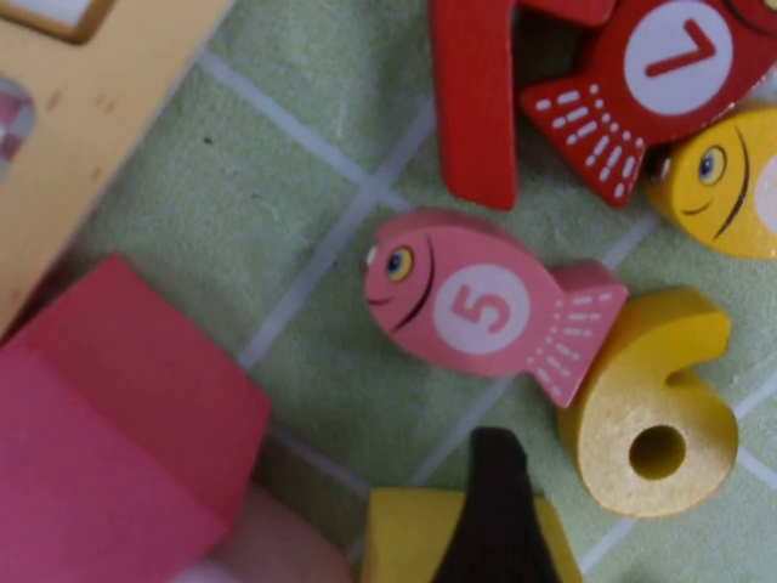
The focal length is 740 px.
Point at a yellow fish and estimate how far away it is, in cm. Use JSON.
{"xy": [722, 182], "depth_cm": 10.8}
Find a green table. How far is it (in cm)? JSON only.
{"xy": [328, 123], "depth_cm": 11.7}
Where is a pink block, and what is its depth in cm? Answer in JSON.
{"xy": [109, 426], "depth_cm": 9.3}
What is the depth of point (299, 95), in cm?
11.6
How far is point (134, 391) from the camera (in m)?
0.101
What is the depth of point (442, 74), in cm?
10.4
